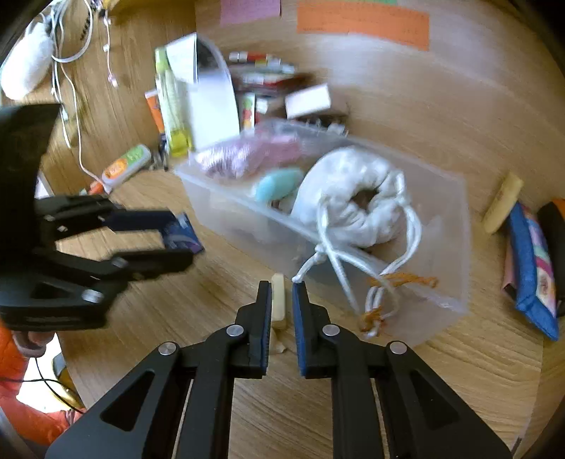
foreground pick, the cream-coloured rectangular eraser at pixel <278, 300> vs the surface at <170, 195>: the cream-coloured rectangular eraser at pixel <278, 300>
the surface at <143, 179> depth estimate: 33 centimetres
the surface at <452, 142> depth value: 22 centimetres
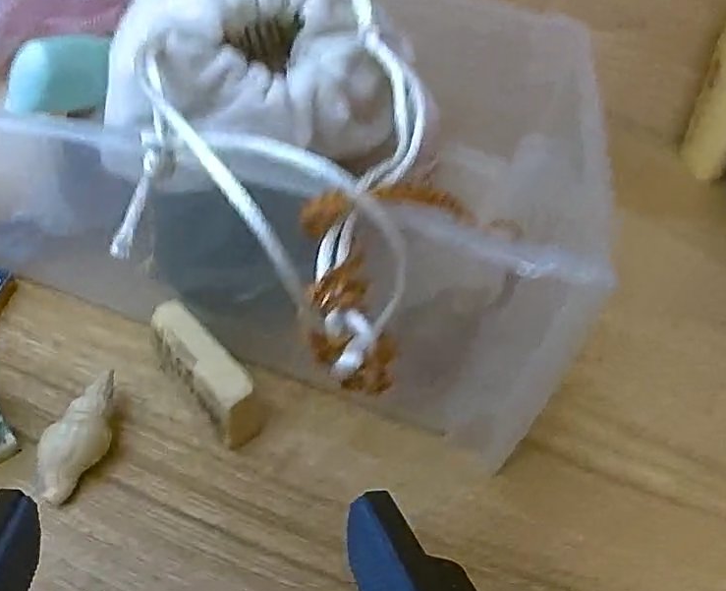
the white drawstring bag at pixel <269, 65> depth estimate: 14 centimetres
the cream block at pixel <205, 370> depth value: 15 centimetres
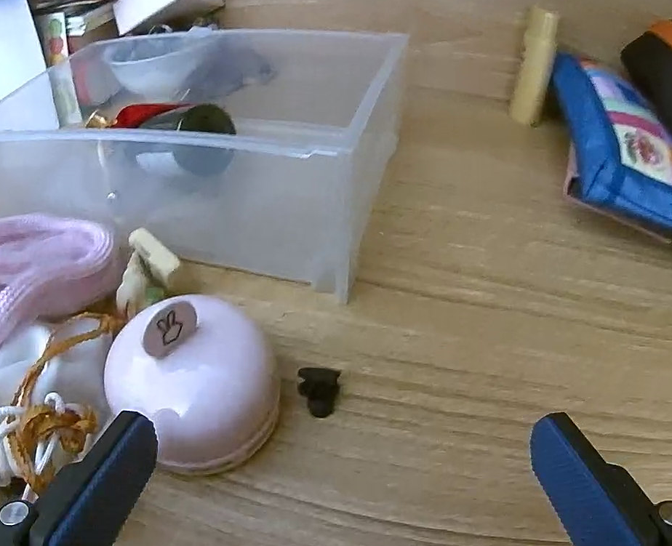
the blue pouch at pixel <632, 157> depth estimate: 20 centimetres
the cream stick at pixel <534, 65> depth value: 30 centimetres
